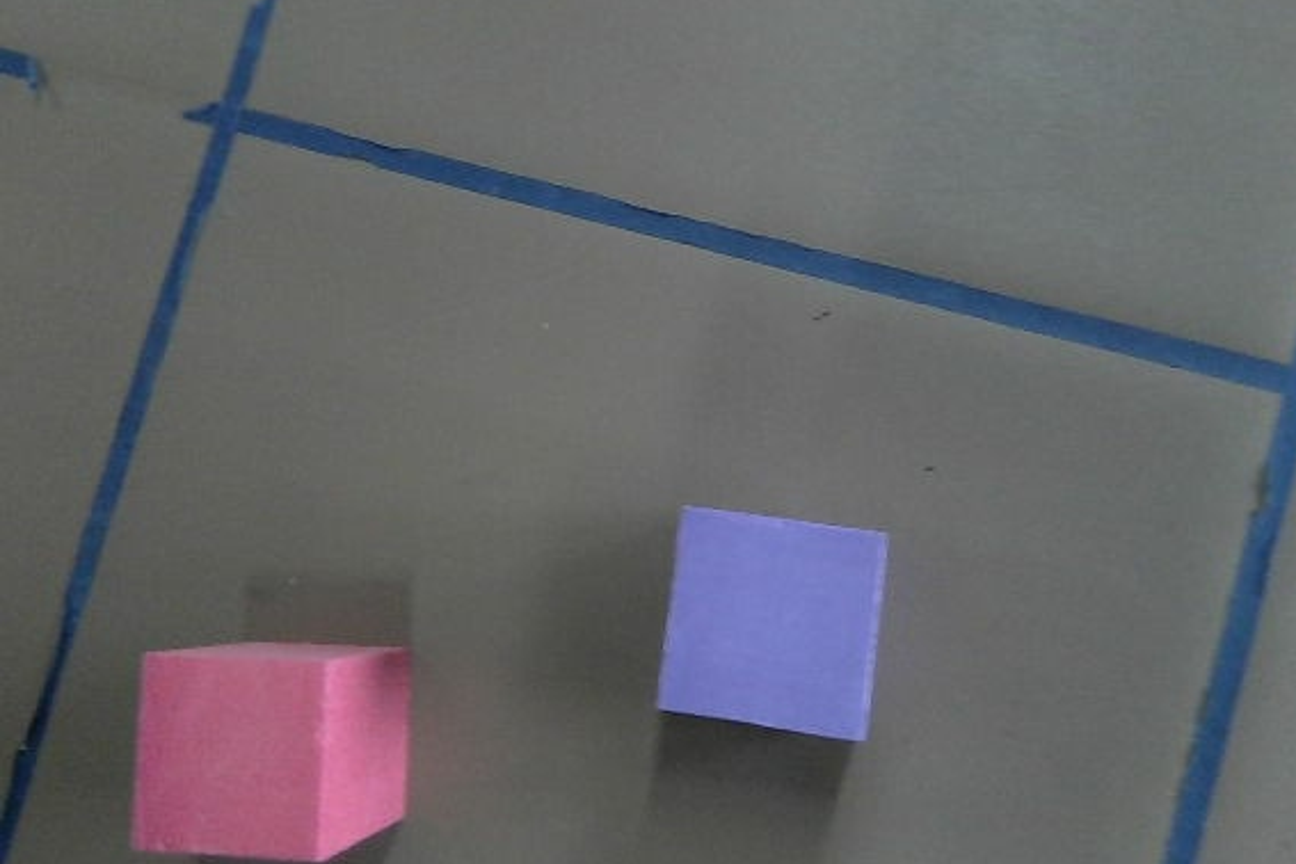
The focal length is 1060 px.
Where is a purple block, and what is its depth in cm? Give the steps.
Position in the image: (773, 597)
Edges: (670, 610), (877, 637)
Apparent span = sqrt((877 - 670)**2 + (637 - 610)**2) = 209 px
True span ~ 6.0 cm
Depth = focal length * true span / apparent span = 1060 * 6.0 / 209 = 30.4 cm
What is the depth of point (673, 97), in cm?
38.2
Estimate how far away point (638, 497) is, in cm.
37.2
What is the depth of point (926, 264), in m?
0.366
